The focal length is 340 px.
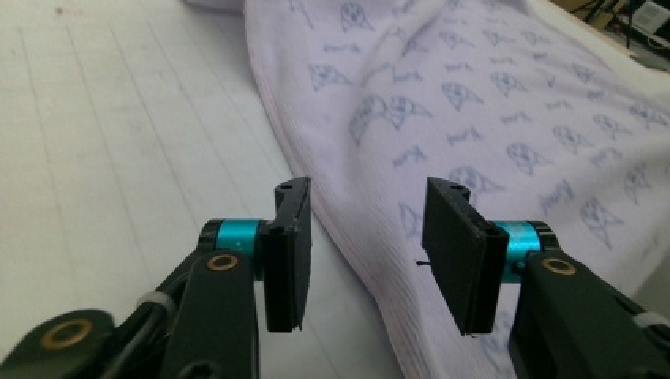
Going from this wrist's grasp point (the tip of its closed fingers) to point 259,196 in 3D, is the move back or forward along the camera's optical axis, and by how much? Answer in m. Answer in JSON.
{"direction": "forward", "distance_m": 0.031}

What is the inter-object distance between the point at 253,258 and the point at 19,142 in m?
0.124

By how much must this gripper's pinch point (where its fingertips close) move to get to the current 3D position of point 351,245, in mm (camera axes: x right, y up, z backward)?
(-4, -13, -9)

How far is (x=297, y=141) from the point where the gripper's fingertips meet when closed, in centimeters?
6.3

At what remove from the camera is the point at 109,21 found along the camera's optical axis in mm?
194

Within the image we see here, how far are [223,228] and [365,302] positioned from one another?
6.0cm

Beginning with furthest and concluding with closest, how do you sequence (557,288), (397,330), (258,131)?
(258,131) → (397,330) → (557,288)

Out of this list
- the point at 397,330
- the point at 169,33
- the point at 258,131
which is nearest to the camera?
the point at 397,330

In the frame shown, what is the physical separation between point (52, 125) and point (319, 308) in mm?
133

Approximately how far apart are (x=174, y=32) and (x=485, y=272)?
213 millimetres

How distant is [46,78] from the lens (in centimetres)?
15.7

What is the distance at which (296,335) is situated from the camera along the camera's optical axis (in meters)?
0.114

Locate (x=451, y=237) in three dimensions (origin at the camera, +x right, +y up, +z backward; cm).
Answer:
(2.9, -1.2, -8.5)

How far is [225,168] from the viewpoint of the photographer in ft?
0.489

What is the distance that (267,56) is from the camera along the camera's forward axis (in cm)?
19.5

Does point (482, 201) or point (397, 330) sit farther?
point (482, 201)

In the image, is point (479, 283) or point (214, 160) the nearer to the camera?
point (479, 283)

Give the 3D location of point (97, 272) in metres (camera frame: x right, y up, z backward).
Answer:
(-0.078, -0.027, -0.111)

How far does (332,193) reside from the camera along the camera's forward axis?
0.140 metres

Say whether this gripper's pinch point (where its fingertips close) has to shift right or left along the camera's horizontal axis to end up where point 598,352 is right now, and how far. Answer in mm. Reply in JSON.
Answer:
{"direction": "right", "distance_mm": 30}

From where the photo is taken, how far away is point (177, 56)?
189 mm

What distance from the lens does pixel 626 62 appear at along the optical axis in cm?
37.1

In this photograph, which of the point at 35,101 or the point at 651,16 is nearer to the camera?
the point at 35,101

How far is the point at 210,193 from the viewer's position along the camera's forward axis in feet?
0.458

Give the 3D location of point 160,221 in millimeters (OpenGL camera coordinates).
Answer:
(-65, -12, -127)

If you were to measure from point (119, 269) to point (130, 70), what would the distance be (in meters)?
0.111
